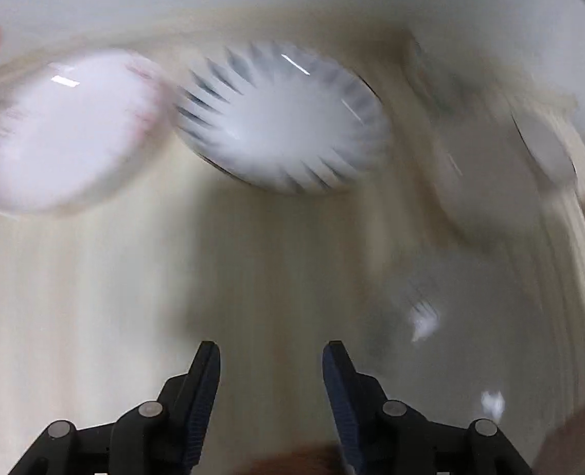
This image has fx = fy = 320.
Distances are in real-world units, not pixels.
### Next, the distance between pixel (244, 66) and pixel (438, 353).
36.3 cm

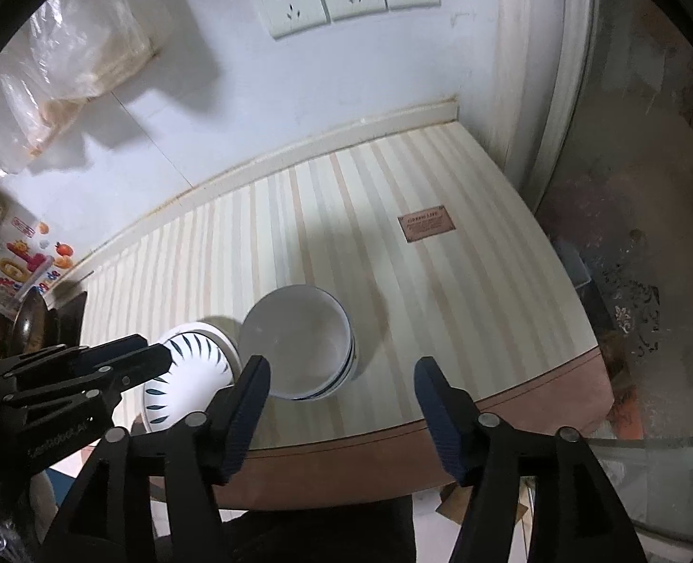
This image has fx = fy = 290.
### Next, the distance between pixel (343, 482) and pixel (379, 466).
4.6 cm

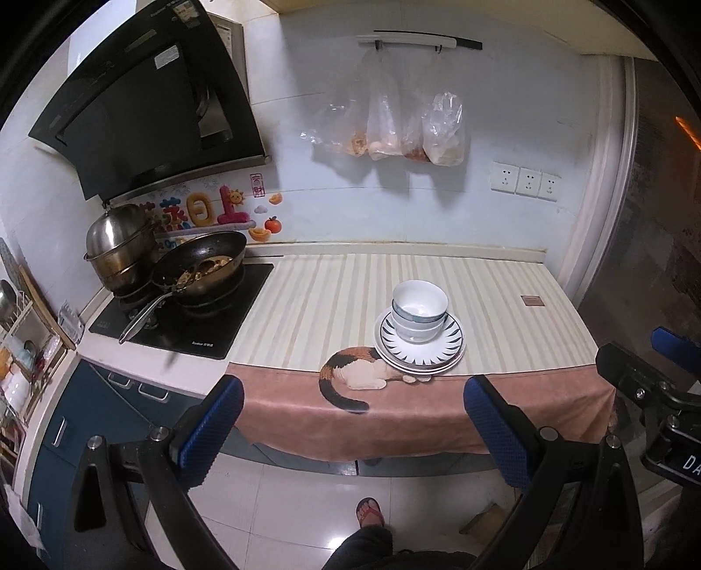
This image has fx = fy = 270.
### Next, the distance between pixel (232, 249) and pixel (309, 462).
86.5 cm

